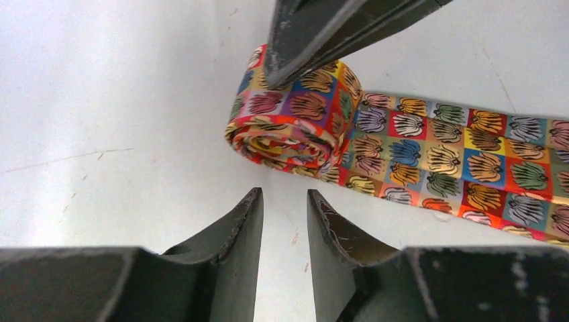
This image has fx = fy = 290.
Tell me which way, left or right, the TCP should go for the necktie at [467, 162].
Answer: right
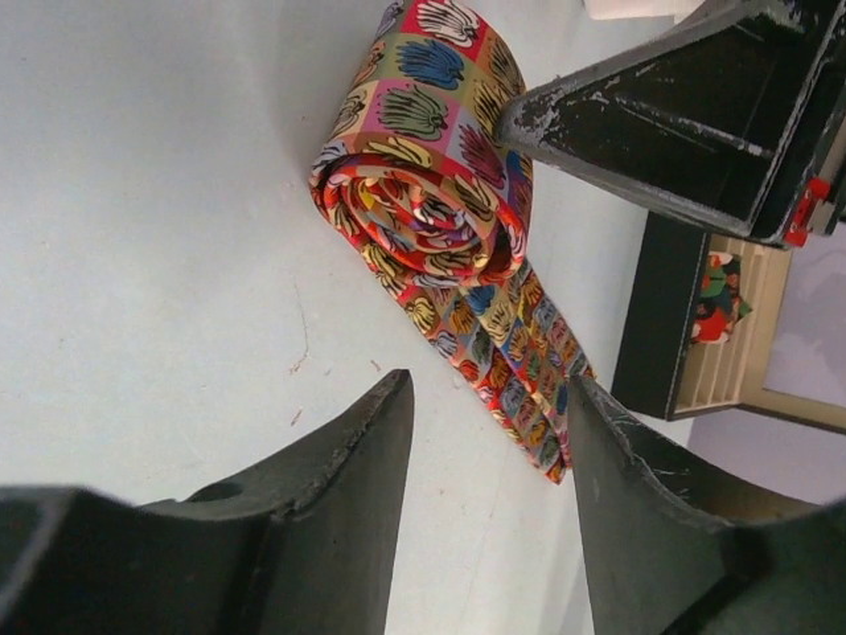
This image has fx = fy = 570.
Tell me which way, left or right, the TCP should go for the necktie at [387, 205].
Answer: left
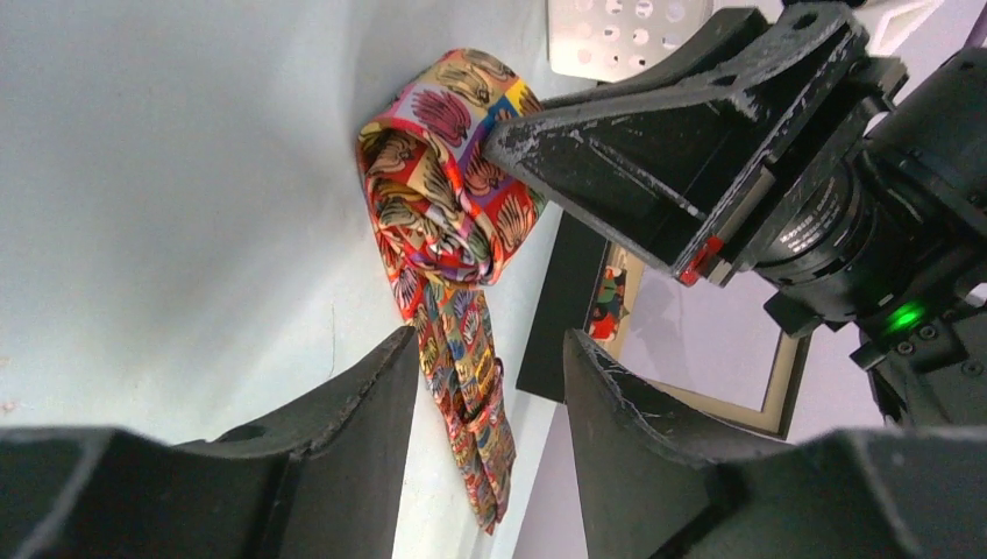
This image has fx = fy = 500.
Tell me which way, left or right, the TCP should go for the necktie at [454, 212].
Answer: left
